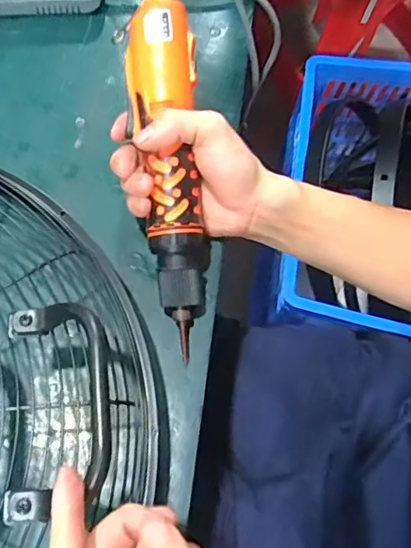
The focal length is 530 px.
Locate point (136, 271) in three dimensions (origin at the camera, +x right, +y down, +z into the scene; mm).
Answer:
(-56, -3, 413)

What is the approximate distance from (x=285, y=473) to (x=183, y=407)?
14.8cm

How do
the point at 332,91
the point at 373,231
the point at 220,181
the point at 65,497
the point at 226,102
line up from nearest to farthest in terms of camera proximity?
the point at 65,497 → the point at 220,181 → the point at 373,231 → the point at 226,102 → the point at 332,91

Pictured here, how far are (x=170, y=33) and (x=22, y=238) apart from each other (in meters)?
0.194

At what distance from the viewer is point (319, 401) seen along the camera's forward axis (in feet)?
1.595

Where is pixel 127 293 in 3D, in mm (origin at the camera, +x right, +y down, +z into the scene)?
(-62, 14, 408)

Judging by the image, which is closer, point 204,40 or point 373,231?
point 373,231

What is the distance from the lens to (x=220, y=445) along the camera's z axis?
50.2 centimetres

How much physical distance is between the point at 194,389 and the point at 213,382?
5.42 inches

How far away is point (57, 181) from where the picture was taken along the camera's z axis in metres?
0.431

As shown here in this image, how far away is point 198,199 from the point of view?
38.5cm

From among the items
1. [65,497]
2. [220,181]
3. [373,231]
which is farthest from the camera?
[373,231]

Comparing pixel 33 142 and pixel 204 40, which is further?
pixel 204 40

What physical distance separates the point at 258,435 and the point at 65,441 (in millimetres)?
199

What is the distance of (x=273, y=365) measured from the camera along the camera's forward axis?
519mm

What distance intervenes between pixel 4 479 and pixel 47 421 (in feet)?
0.148

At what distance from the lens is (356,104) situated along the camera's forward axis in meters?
0.988

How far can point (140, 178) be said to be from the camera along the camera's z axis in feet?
1.210

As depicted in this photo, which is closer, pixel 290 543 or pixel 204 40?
pixel 290 543

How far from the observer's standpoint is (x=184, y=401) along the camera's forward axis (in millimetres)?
383

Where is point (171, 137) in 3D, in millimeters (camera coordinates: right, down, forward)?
(-24, -95, 360)

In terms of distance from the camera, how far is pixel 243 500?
48.0 cm

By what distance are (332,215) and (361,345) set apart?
0.162 m
